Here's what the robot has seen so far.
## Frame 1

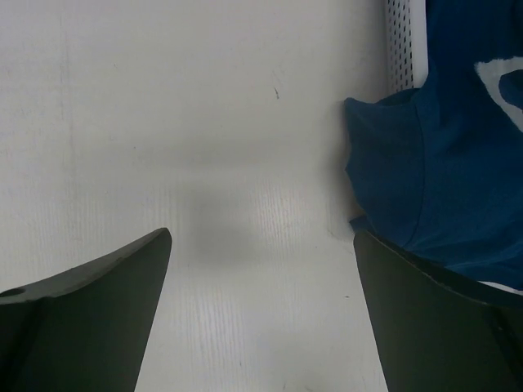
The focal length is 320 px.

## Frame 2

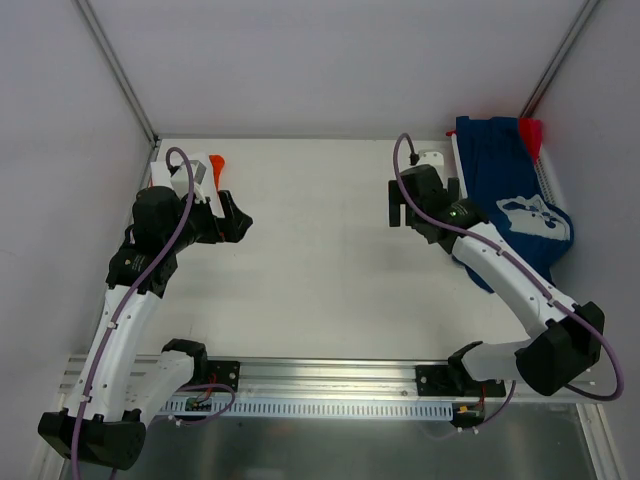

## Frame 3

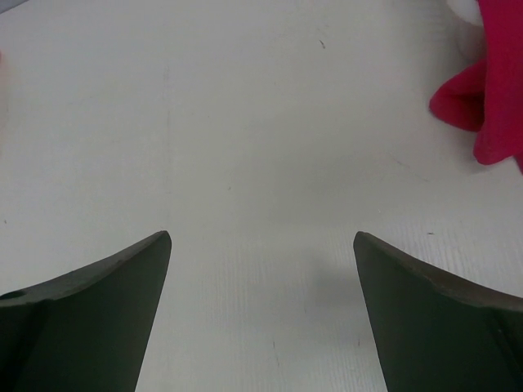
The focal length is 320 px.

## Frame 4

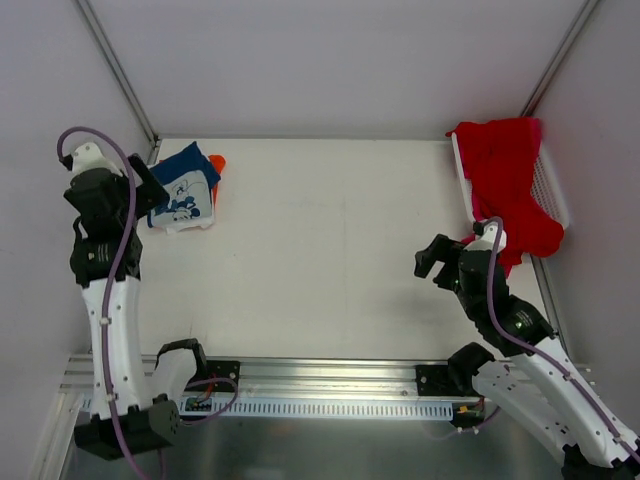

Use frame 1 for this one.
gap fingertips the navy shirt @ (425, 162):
7 inches
